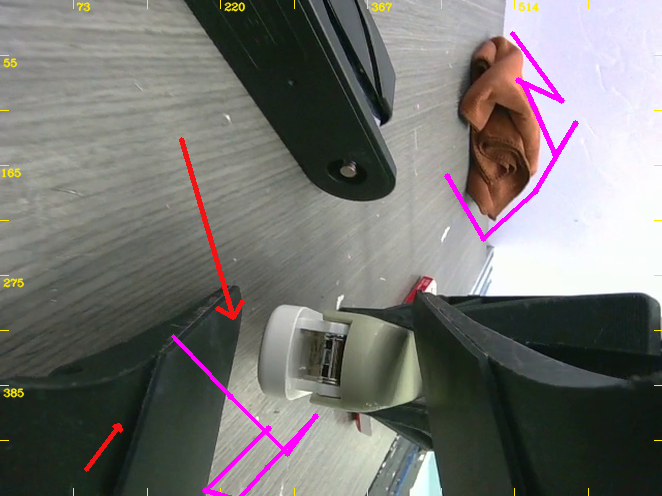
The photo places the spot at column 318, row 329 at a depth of 0.135 m.
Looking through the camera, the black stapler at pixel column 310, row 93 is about 0.145 m away.
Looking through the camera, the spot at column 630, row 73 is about 0.555 m away.
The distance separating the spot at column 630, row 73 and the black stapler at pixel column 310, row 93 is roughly 0.617 m.
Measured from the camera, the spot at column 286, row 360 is 0.126 m away.
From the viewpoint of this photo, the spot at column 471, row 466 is 0.088 m away.
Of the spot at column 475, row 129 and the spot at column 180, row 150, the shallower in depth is the spot at column 180, row 150.
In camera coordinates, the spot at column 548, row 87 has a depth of 0.607 m.
